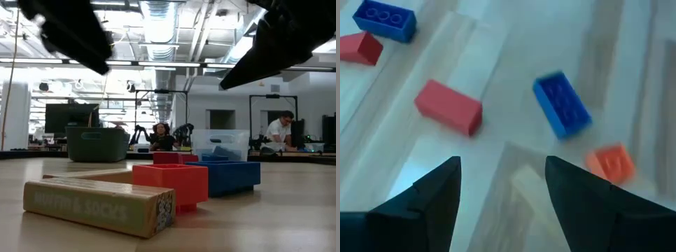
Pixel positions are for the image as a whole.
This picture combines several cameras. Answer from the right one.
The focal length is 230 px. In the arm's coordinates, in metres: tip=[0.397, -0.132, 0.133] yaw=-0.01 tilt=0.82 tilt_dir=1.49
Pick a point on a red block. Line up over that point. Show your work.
Red block: at (448, 106)
Where the gripper would land: (483, 205)
Gap right in the picture ≈ -0.037 m
Gap up in the picture ≈ 0.087 m
Picture right, in the arm's axes = (cos(yaw), sin(yaw)) = (cos(-0.01), sin(-0.01)) = (1.000, -0.010)
Picture up, in the arm's axes = (-sin(yaw), cos(yaw)) = (0.010, 1.000)
Move = gap right * picture right + gap up * picture up = -0.037 * (1.000, -0.010) + 0.087 * (0.010, 1.000) = (-0.036, 0.087) m
New position = tip + move = (0.397, -0.132) + (-0.036, 0.087) = (0.361, -0.045) m
Distance to move = sqrt((-0.036)^2 + 0.087^2) = 0.094 m
Lined up already (within 0.02 m)? 0.094 >= 0.02, so no
